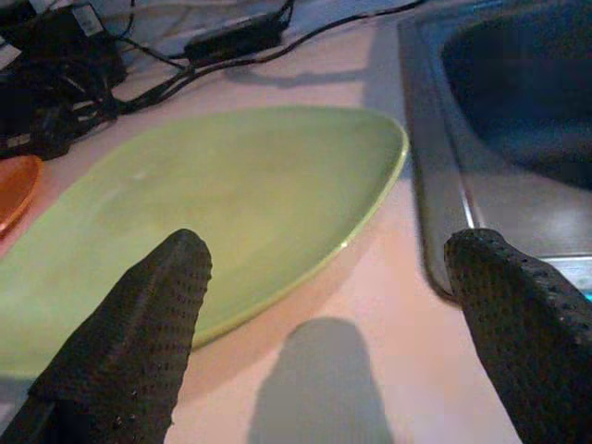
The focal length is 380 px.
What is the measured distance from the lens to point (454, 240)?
0.096 metres

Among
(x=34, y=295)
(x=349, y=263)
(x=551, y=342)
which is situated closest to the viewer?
(x=551, y=342)

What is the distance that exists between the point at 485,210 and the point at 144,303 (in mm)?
155

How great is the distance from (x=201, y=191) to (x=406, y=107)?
0.158 meters

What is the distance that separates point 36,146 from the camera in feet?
1.226

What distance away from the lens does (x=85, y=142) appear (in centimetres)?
40.0

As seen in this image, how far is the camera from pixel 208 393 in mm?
137

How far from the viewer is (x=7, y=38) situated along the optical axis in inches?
18.92

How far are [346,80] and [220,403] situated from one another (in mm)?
295

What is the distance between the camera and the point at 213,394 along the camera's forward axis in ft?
0.448

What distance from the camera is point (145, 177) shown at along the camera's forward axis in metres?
0.288

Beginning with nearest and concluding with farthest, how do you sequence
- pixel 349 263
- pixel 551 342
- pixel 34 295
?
pixel 551 342 < pixel 349 263 < pixel 34 295

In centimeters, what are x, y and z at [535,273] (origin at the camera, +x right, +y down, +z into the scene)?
(4.6, 0.9, 7.1)

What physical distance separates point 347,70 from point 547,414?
1.134ft

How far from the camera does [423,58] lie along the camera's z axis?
339mm

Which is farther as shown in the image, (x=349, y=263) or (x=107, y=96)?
(x=107, y=96)

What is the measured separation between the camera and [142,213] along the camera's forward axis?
0.817ft

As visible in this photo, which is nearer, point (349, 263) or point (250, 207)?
point (349, 263)

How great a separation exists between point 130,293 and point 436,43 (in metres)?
0.388

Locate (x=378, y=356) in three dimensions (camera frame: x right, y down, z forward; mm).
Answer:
(29, 47, 131)

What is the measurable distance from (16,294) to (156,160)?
0.143 meters

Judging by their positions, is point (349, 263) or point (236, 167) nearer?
point (349, 263)

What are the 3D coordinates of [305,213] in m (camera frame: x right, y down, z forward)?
(0.004, -0.006, 0.196)
